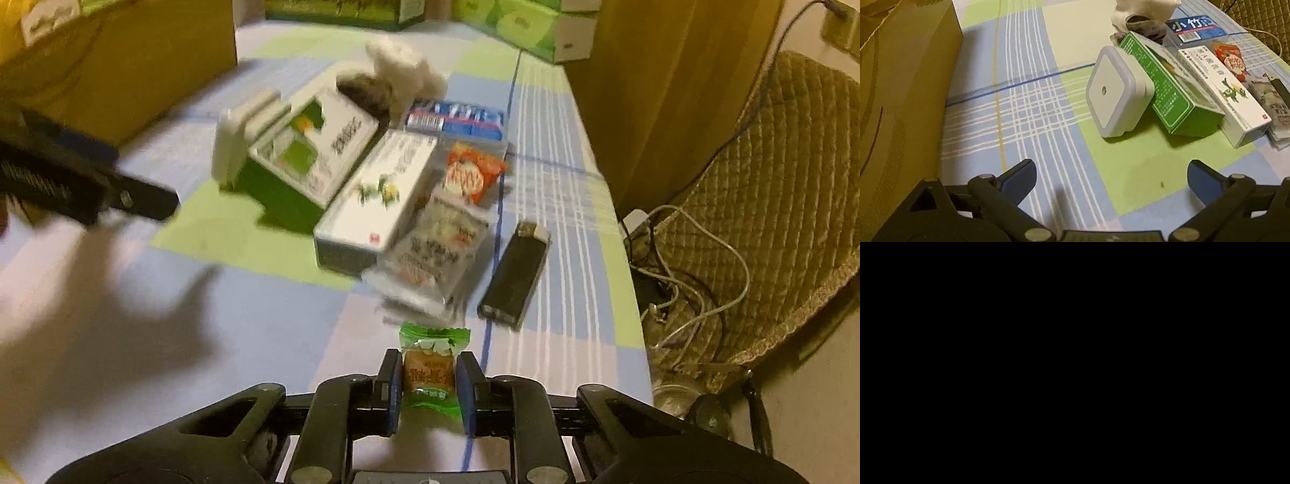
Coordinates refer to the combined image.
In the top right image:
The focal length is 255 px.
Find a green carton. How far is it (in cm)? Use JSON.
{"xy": [1170, 92], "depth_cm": 19.9}
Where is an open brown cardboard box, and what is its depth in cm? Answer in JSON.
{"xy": [899, 75], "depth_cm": 15.1}
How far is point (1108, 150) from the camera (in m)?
0.22
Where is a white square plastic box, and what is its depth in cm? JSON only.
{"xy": [1116, 92], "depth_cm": 20.1}
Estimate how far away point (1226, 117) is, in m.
0.22
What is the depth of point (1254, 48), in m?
0.34
